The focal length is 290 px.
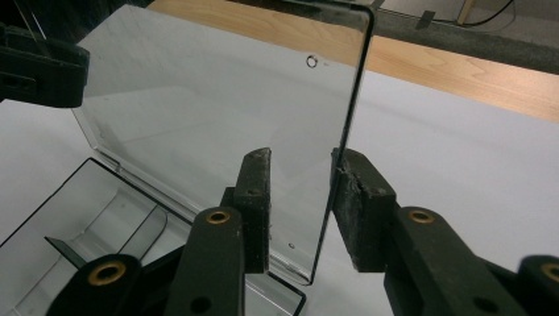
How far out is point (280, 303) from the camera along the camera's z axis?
17.8cm

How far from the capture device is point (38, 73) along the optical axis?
0.452 ft

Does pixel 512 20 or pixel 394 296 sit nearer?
pixel 394 296

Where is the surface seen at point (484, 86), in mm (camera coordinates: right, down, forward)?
(193, -67, 267)

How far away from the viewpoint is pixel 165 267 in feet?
0.200

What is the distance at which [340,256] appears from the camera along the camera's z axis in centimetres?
18.9

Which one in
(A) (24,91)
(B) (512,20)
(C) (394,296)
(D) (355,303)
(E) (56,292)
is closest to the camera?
(C) (394,296)

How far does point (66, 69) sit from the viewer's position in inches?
5.62

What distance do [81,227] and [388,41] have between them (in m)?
0.348

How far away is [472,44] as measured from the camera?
1.183 m

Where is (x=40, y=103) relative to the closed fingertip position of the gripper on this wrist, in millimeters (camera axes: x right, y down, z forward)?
(-129, -34, 30)

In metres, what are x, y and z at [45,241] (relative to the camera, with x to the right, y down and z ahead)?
(-0.166, 0.060, 0.202)

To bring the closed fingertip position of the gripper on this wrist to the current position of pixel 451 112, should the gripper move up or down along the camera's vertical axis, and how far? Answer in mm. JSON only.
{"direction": "up", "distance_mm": 43}

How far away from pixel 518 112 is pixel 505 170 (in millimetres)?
83

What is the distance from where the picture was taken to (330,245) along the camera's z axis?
0.194 metres

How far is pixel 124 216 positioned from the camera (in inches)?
8.98

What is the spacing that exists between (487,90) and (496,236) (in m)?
0.152

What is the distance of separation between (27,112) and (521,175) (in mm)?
478

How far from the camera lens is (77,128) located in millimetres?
296

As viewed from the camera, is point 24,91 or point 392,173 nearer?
point 24,91

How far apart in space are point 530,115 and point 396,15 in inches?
52.27

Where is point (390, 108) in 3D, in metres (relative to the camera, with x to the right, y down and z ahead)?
(0.096, -0.042, 0.245)

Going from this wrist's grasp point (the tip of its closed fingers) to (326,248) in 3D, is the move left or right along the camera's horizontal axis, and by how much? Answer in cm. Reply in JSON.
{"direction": "right", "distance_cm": 2.3}

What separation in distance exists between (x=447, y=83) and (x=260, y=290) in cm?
25.3

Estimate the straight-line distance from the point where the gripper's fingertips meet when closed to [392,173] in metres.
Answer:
0.126

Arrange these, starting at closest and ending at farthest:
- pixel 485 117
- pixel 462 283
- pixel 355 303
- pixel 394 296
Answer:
pixel 462 283
pixel 394 296
pixel 355 303
pixel 485 117

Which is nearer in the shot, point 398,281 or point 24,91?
point 398,281
